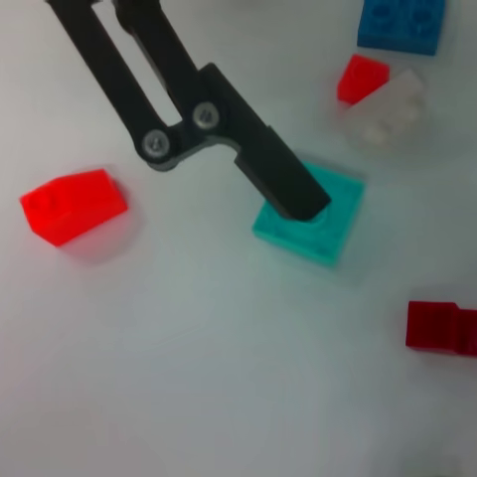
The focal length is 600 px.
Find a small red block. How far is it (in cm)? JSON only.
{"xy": [65, 208], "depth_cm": 22.1}
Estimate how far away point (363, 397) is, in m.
0.206
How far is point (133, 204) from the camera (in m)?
0.235
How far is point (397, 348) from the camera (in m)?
0.210
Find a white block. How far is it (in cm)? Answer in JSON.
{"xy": [390, 109], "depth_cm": 22.3}
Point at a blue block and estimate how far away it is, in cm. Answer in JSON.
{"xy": [398, 25], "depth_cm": 23.5}
